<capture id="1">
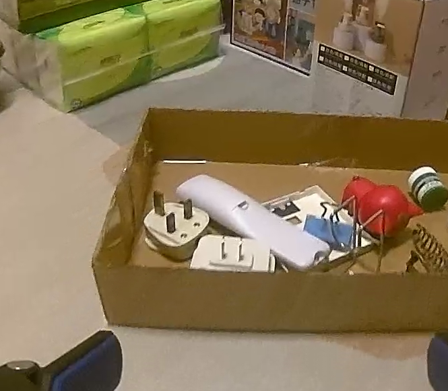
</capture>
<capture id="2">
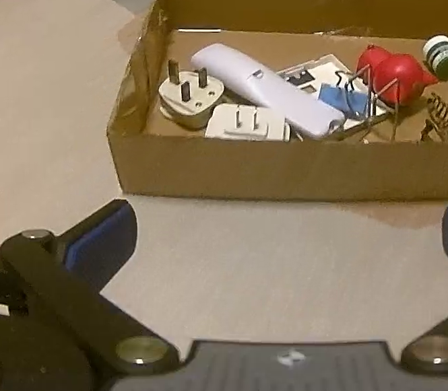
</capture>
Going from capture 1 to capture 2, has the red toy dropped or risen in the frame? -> risen
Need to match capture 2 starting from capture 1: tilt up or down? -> down
